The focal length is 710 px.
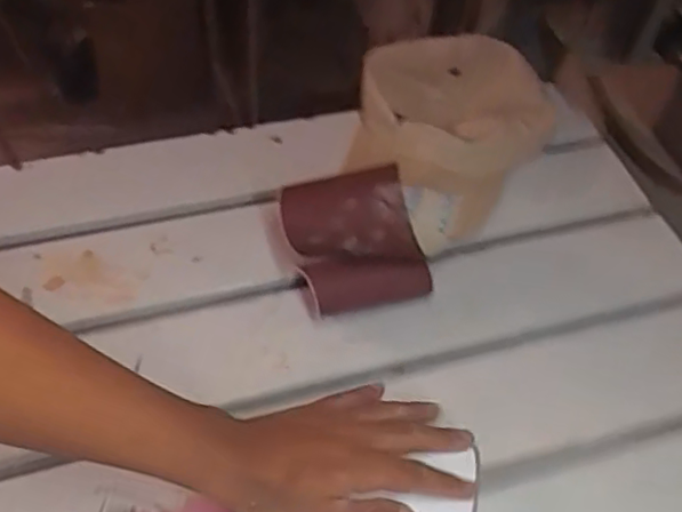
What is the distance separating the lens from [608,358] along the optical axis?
600 millimetres

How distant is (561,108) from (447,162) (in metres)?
0.170

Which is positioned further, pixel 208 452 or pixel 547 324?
pixel 547 324

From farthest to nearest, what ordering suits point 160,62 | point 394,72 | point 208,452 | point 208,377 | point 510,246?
1. point 160,62
2. point 394,72
3. point 510,246
4. point 208,377
5. point 208,452

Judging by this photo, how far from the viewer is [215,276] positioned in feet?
2.044

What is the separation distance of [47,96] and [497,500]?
1.642 m

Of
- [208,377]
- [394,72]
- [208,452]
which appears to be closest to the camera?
[208,452]

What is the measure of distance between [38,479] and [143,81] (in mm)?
1417

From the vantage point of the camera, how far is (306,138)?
0.707 m

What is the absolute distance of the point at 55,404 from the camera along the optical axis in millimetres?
384

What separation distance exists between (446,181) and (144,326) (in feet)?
1.002

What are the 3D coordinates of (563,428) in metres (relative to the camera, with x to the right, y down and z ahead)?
(0.175, 0.135, 0.554)

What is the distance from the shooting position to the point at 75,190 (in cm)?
67.1

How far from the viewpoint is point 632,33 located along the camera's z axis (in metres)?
0.686

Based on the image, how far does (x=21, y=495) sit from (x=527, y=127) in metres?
0.539

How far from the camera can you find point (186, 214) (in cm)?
66.3

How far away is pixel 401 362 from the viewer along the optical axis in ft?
1.893

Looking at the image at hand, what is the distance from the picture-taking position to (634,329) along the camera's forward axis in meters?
0.618

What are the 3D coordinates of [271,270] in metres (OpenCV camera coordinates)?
(-0.061, 0.012, 0.623)

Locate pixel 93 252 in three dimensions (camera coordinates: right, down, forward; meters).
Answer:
(-0.216, -0.004, 0.620)

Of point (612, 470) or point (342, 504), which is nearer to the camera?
point (342, 504)

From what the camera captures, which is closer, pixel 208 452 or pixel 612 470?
pixel 208 452

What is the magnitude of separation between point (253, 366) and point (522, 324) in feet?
0.771
